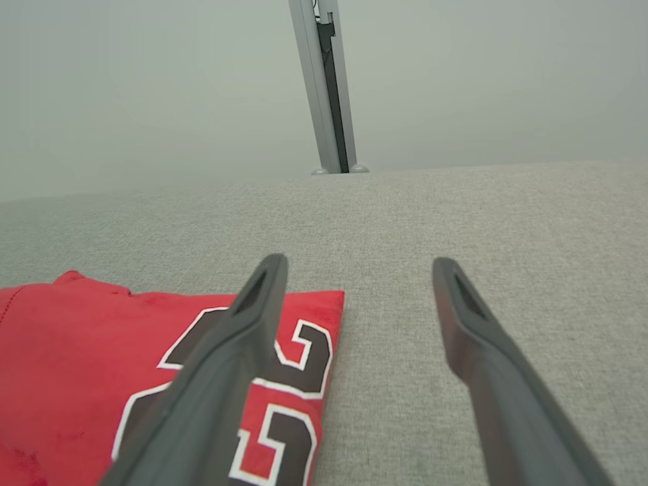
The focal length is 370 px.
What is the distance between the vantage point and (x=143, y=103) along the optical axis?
0.71 metres

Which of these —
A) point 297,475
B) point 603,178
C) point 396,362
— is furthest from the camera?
point 603,178

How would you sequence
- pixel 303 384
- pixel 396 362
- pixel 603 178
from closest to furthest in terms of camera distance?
pixel 303 384
pixel 396 362
pixel 603 178

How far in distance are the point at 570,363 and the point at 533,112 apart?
0.56 m

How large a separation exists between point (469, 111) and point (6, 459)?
675 mm

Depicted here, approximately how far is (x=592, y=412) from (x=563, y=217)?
165mm

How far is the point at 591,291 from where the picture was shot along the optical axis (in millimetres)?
203

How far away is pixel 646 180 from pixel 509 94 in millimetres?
345

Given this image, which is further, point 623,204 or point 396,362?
point 623,204

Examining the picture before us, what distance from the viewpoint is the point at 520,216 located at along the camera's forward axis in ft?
0.91

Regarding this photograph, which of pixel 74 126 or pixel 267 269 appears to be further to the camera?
pixel 74 126

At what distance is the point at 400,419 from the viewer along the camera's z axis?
16.5 cm

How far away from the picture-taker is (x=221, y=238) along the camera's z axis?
0.32 metres

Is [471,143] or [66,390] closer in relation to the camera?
[66,390]

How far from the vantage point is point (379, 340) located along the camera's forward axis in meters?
0.20

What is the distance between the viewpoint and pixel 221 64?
65.0cm

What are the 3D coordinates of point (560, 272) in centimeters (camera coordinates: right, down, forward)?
(14.8, 1.8, 22.0)

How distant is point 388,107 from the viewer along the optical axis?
0.65 meters

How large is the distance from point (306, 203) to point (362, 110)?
0.37 meters

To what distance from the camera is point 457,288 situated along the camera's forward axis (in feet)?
0.29

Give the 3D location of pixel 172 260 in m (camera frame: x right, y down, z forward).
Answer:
(-0.117, 0.014, 0.305)

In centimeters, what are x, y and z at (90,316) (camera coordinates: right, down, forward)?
(-12.1, 3.8, 20.4)

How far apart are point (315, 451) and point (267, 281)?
0.308ft
